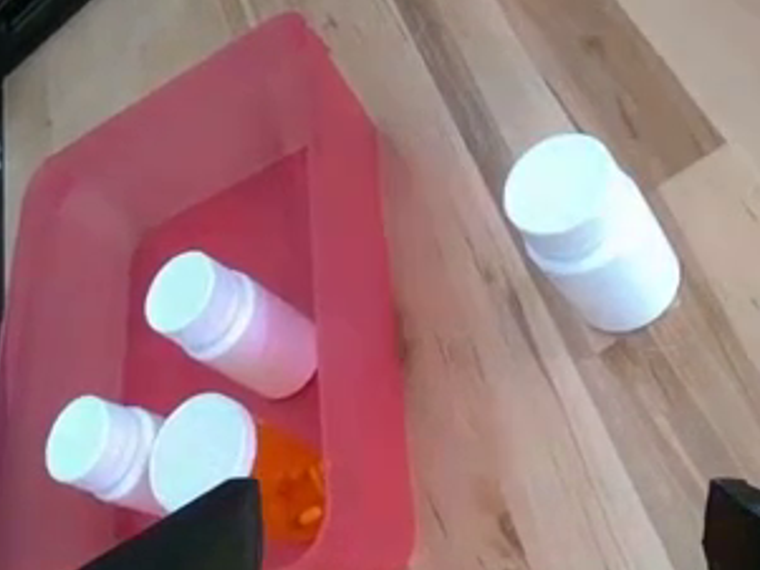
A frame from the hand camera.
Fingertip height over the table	0.168 m
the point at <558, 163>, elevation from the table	0.070 m
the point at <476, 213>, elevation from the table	0.000 m
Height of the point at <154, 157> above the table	0.041 m
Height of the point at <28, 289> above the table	0.062 m
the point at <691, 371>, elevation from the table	0.000 m
